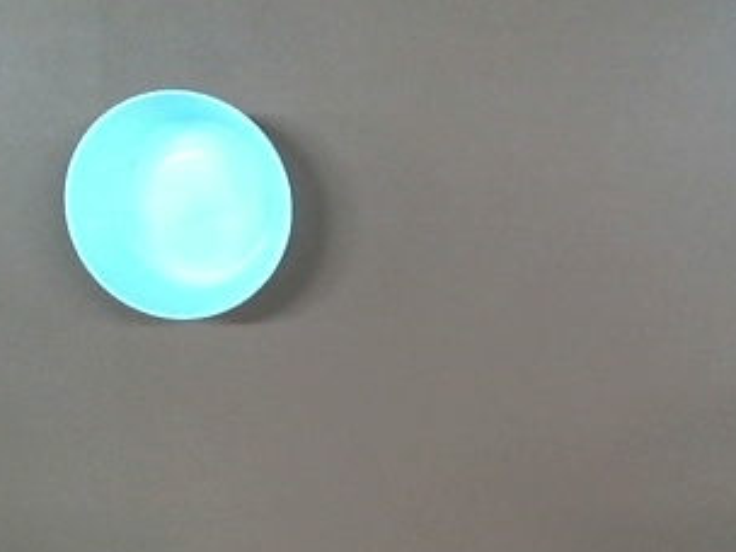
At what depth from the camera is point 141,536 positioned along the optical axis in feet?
1.82

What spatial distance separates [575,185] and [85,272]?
28.3 cm

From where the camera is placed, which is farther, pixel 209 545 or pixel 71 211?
pixel 209 545

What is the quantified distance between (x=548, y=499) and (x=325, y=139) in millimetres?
245

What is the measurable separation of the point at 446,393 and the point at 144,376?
0.18m

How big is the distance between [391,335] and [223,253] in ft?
0.34

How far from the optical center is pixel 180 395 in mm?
553

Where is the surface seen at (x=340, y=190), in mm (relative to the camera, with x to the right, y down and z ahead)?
(-15, -48, 544)

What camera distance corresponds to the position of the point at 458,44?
0.53 m

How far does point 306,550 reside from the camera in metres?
0.55

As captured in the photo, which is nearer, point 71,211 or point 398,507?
point 71,211

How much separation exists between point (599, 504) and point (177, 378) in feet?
0.85

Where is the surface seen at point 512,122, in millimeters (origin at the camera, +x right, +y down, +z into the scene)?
(82, -86, 533)

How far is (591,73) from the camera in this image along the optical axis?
1.724 feet

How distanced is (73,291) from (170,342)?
0.203 ft

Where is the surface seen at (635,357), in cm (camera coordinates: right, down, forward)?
(15.5, 4.7, 53.1)

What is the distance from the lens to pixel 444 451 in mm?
542

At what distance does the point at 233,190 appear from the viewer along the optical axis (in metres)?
0.54

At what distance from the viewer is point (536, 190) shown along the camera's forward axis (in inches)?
20.99

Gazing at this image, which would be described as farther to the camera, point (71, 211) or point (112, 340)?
point (112, 340)

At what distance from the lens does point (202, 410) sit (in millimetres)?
552
